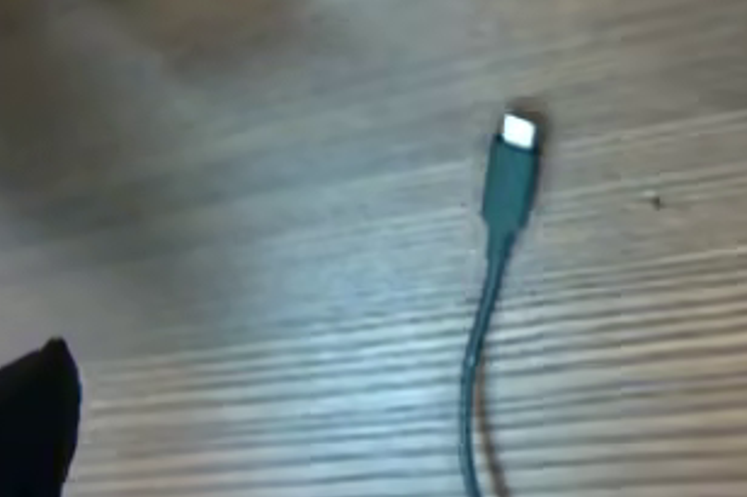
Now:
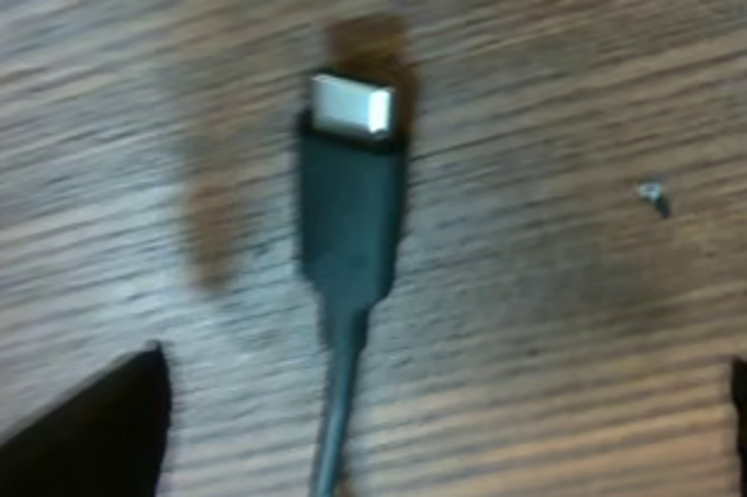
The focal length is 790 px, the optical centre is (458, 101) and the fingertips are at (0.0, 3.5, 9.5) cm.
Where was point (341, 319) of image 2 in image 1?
[496, 244]
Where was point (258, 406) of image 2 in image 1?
[443, 302]
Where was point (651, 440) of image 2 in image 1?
[656, 358]
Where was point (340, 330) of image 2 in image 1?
[495, 252]
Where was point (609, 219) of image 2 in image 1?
[632, 207]
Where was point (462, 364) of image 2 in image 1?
[553, 288]
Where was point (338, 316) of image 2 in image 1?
[495, 243]
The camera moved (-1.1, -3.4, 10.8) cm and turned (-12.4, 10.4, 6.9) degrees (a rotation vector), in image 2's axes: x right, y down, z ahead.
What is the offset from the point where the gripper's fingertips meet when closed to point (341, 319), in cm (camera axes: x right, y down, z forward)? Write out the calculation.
In image 1: (496, 244)
Lens distortion: small
With the camera's turn undone = (496, 244) rotated by (12.4, -10.4, -6.9) degrees = (359, 75)
Parallax in y = 75 - 319 = -244 px
Pixels from centre = 75 - 101 = -26 px
Depth = (focal length × move down - pixels from centre × move ahead) / parallax = (790 × (-3.4) - (-26) × 10.8) / (-244) = (-2686 - (-280.8)) / (-244) = -2405.2 / (-244) = 9.9 cm
Right of the camera = (x - centre x) × depth / focal length = (341 - 458) × 9.9 / 790 = -1.5 cm
Down from the camera = (y - centre y) × depth / focal length = (319 - 101) × 9.9 / 790 = 2.7 cm
Offset = (right, down, depth) - fingertips = (-1.5, 2.7, 9.9) - (0.0, 3.5, 9.5) = (-1.5, -0.8, 0.4) cm
Is that point where the fingertips would close? maybe
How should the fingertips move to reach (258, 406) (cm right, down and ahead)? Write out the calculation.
In image 1: (443, 302)
Lens distortion: small
With the camera's turn undone = (443, 302) rotated by (12.4, -10.4, -6.9) degrees = (314, 138)
Parallax in y = 138 - 406 = -268 px
Pixels from centre = 138 - 101 = 37 px
Depth = (focal length × move down - pixels from centre × move ahead) / parallax = (790 × (-3.4) - 37 × 10.8) / (-268) = (-2686 - 399.6) / (-268) = -3085.6 / (-268) = 11.5 cm
Right of the camera = (x - centre x) × depth / focal length = (258 - 458) × 11.5 / 790 = -2.9 cm
Down from the camera = (y - centre y) × depth / focal length = (406 - 101) × 11.5 / 790 = 4.4 cm
Offset = (right, down, depth) - fingertips = (-2.9, 4.4, 11.5) - (0.0, 3.5, 9.5) = (-2.9, 0.9, 2.0) cm
Is that point where the fingertips would close? maybe
